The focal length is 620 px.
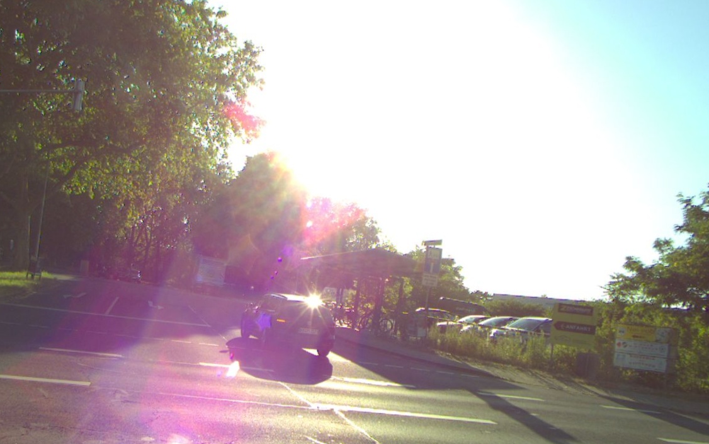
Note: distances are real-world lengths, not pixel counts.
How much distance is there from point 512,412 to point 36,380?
812cm

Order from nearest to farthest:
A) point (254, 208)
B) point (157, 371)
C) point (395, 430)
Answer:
point (395, 430) < point (157, 371) < point (254, 208)

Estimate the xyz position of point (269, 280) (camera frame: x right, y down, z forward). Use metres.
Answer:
(-8.10, 5.20, 57.84)

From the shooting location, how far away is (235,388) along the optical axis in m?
9.34

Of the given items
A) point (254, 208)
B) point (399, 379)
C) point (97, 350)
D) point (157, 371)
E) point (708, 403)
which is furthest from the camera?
point (254, 208)

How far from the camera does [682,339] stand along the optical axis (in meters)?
21.1

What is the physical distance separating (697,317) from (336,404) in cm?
1807

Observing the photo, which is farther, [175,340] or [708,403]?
[708,403]

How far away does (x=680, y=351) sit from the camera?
20.9 m

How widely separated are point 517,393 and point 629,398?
406 centimetres

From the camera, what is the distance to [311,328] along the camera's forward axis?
14946 millimetres

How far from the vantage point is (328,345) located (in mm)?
15106

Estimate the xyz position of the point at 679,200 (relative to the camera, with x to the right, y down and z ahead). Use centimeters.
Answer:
(1180, -65, 2535)

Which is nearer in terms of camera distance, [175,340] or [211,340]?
[175,340]

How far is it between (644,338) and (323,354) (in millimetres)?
10534

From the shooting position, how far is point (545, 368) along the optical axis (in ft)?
68.6

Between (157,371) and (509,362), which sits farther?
(509,362)

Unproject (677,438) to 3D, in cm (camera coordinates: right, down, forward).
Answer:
(545, 357, 1122)

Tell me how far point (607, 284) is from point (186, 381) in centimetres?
3932

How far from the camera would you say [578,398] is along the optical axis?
50.4 ft

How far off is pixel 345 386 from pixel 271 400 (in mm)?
2777

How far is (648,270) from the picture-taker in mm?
23670

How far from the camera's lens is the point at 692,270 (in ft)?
72.8
